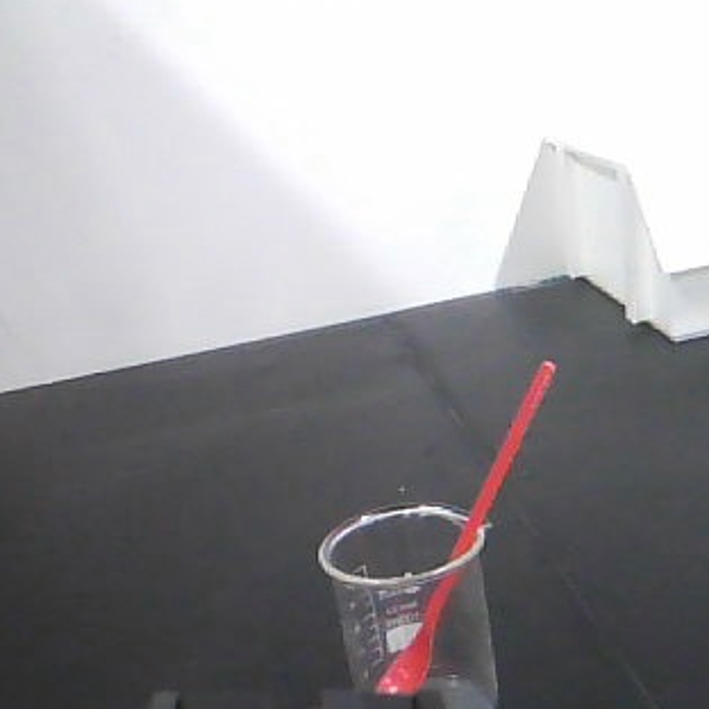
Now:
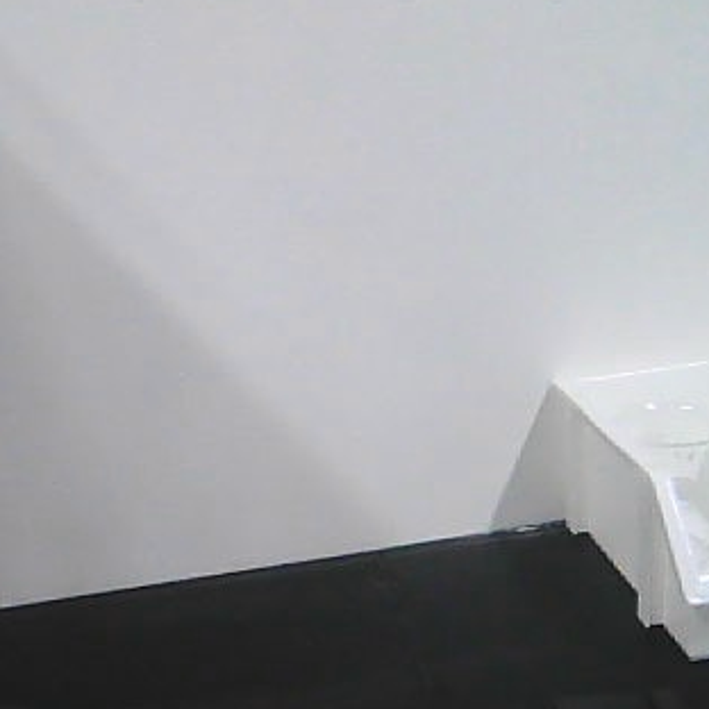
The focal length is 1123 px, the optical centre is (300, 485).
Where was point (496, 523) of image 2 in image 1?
[500, 283]
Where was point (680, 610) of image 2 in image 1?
[661, 290]
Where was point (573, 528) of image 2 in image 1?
[572, 274]
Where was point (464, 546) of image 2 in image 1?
[470, 302]
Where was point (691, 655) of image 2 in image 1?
[675, 338]
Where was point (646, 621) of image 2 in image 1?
[634, 320]
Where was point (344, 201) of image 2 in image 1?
out of view
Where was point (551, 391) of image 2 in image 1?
[543, 148]
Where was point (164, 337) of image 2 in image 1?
[180, 106]
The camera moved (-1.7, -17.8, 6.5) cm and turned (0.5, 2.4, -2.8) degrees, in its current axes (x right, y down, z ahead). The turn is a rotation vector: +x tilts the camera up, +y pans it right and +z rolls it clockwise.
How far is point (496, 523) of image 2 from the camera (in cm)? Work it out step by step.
In image 1: (500, 283)
Lens distortion: small
With the camera's turn undone = (500, 283) rotated by (-0.5, -2.4, 2.8) degrees = (461, 303)
Shift in y = 303 - 523 = -220 px
Pixels from centre = 303 - 485 = -182 px
Depth = (focal length * move down - pixels from centre * move ahead) / shift = (1123 * (-17.8) - (-182) * 6.5) / (-220) = (-19989.4 - (-1183)) / (-220) = -18806.4 / (-220) = 85.5 cm
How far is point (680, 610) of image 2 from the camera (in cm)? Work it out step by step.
In image 1: (661, 290)
Lens distortion: small
With the camera's turn undone = (661, 290) rotated by (-0.5, -2.4, 2.8) degrees = (618, 319)
Shift in y = 319 - 610 = -291 px
Pixels from centre = 319 - 485 = -166 px
Depth = (focal length * move down - pixels from centre * move ahead) / shift = (1123 * (-17.8) - (-166) * 6.5) / (-291) = (-19989.4 - (-1079)) / (-291) = -18910.4 / (-291) = 65.0 cm
